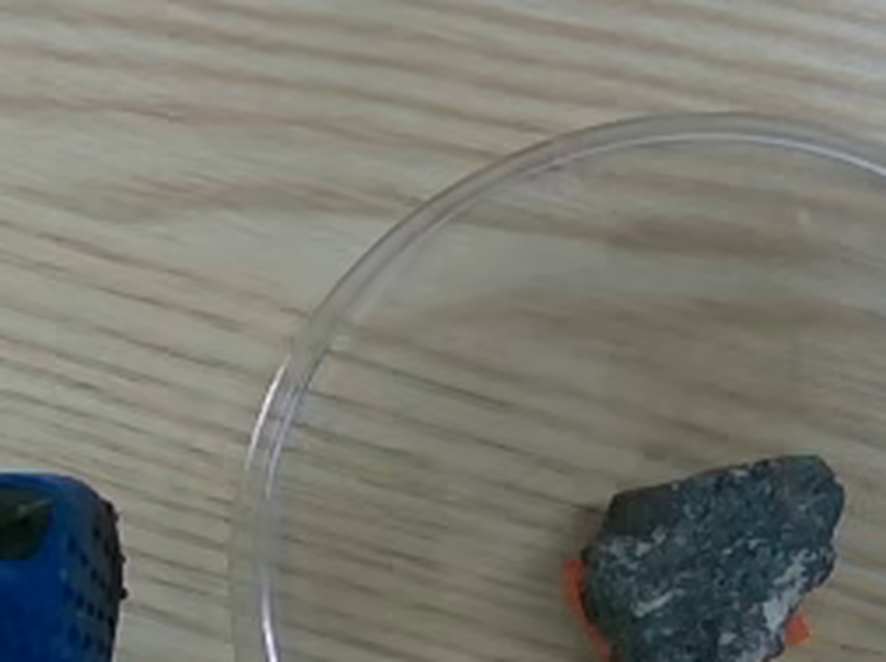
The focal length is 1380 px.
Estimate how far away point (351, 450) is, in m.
0.146
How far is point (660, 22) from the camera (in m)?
0.135
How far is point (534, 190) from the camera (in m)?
0.139
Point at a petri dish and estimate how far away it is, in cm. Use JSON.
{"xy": [639, 302], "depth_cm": 14.0}
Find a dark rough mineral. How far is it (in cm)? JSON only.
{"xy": [702, 565], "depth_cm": 13.5}
